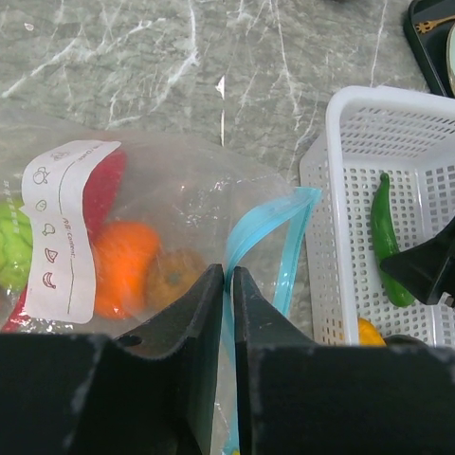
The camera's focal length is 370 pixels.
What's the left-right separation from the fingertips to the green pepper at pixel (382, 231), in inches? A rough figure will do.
7in right.
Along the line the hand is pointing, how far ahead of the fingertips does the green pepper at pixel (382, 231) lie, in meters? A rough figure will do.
0.19m.
